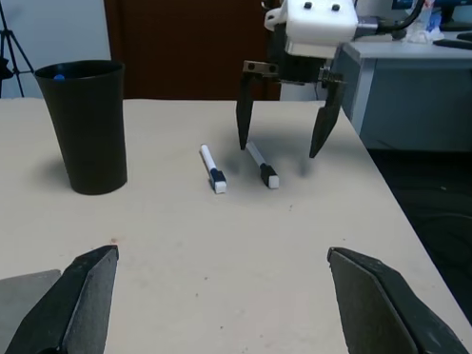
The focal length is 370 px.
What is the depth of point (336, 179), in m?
0.386
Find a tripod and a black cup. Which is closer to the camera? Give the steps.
Tripod: pixel (9, 37), depth ≈ 187.8 cm
Black cup: pixel (83, 90), depth ≈ 31.1 cm
Comparison: 31.1 < 187.8
Closer: black cup
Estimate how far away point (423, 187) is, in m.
1.541
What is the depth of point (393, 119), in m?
1.682
